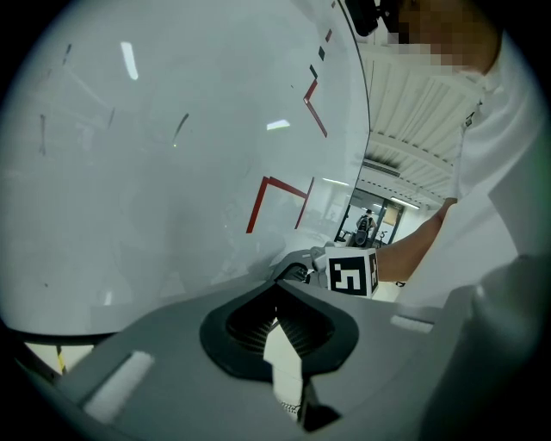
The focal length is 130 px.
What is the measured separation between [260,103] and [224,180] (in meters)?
0.095

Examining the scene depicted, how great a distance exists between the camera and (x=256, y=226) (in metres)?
0.190

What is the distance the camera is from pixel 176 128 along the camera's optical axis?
7.3 centimetres

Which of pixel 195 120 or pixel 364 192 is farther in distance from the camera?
pixel 364 192

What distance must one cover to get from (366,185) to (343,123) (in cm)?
510.8

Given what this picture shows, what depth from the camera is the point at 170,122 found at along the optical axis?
0.221ft

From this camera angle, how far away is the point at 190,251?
121mm

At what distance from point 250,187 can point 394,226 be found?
20.899 ft

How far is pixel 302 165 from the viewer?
22.2 cm

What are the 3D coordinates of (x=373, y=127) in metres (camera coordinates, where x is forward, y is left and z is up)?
(1.738, -1.778, 1.687)

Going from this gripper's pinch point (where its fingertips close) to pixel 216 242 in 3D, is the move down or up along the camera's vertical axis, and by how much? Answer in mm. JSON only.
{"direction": "up", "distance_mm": 26}

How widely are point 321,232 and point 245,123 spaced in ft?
1.491

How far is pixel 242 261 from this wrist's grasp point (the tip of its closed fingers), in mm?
103

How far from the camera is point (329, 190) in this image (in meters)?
0.385

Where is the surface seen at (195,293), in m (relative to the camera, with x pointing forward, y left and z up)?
(0.141, 0.105, -0.097)

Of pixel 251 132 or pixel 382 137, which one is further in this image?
pixel 382 137

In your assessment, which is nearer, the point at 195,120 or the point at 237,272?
the point at 195,120

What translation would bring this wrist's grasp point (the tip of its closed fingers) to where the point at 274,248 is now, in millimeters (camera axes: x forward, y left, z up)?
(143, 11, -5)

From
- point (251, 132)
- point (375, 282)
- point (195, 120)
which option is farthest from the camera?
point (375, 282)

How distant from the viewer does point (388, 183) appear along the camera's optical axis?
3.141 metres

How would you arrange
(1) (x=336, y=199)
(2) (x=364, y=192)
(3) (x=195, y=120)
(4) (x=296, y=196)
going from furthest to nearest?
(2) (x=364, y=192)
(1) (x=336, y=199)
(4) (x=296, y=196)
(3) (x=195, y=120)

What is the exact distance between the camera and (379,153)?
236.4 cm

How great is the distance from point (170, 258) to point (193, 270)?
34 mm

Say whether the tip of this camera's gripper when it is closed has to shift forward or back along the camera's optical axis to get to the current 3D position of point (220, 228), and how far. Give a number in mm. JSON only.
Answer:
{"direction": "forward", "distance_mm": 33}

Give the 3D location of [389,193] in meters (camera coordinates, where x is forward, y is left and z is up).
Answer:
(3.767, -4.113, 0.940)

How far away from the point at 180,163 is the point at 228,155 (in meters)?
0.046

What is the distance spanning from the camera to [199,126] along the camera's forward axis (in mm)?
85
